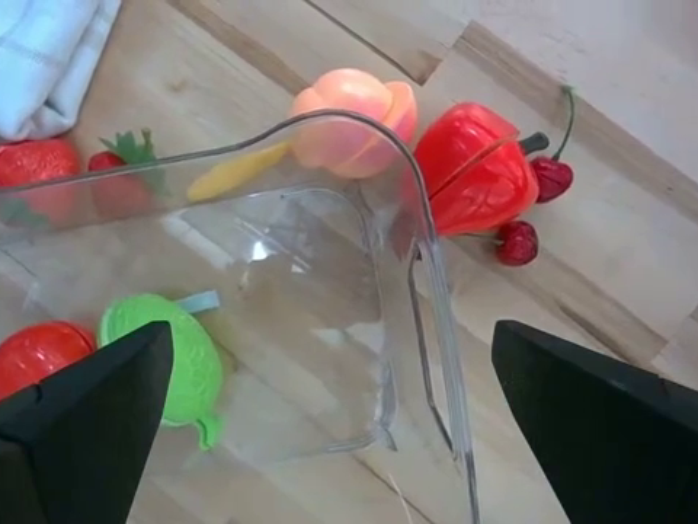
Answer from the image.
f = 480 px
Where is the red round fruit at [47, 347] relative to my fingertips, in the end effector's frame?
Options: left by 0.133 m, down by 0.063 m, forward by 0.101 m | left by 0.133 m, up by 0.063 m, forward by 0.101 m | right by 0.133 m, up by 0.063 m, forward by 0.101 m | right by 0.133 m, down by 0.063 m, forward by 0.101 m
left by 0.133 m, down by 0.063 m, forward by 0.101 m
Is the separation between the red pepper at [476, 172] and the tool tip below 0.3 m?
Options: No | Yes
Yes
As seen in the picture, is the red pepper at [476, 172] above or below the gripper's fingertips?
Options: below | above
above
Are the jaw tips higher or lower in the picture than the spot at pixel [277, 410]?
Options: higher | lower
higher
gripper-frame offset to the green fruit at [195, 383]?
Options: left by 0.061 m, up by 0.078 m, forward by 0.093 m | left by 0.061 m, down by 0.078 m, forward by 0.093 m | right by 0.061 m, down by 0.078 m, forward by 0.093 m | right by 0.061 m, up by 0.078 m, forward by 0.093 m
left by 0.061 m, down by 0.078 m, forward by 0.093 m
